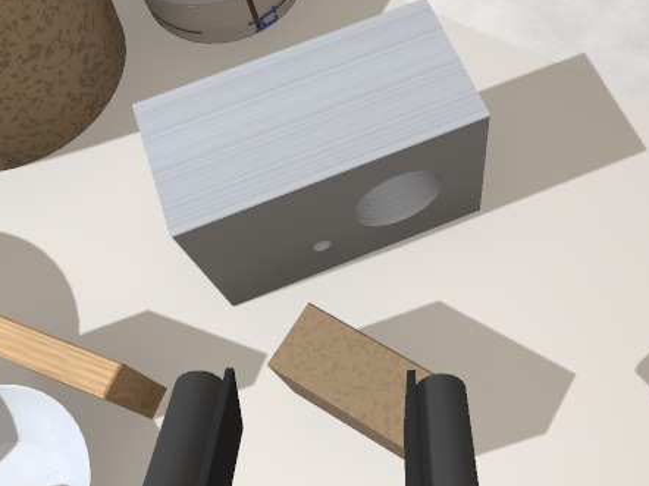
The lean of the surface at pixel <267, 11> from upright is 0 deg.
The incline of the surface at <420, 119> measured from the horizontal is 0 deg.
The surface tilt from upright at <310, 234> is 1 deg.
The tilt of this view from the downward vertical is 26 deg.
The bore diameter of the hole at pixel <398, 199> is 3.6 centimeters.
